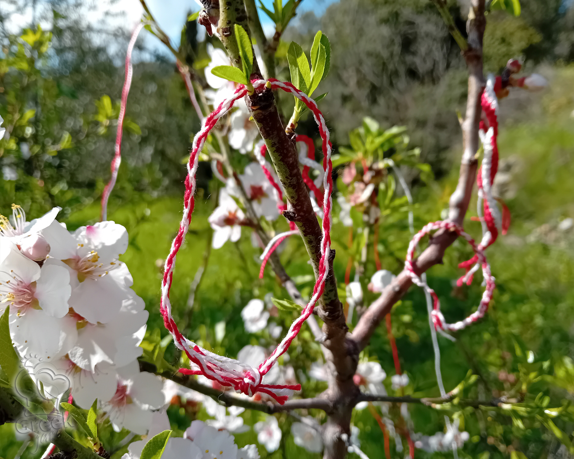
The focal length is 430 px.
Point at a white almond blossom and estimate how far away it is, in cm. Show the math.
Position in the image: (93, 267)
Endpoints: (78, 228), (111, 318)
Size in pixels = sqrt((111 - 78)^2 + (318 - 228)^2) = 96 px
True size: about 3.3 cm
Distance = focal length * true size / size in pixels = 430 * 3.3 / 96 = 14.8 cm
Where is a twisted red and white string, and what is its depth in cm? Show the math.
Position in the image: (198, 354)
Endpoints: (231, 386), (269, 79)
Size in pixels = sqrt((269 - 231)^2 + (386 - 79)^2) = 309 px
True size: about 8.8 cm
Distance = focal length * true size / size in pixels = 430 * 8.8 / 309 = 12.2 cm
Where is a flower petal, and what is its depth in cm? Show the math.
Position in the image: (54, 290)
Endpoints: (52, 264), (55, 317)
Size in pixels = sqrt((55 - 52)^2 + (317 - 264)^2) = 53 px
True size: about 1.6 cm
Distance = focal length * true size / size in pixels = 430 * 1.6 / 53 = 13.0 cm
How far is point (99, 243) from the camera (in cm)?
15.0
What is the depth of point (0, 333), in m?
0.12
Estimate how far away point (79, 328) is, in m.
0.15
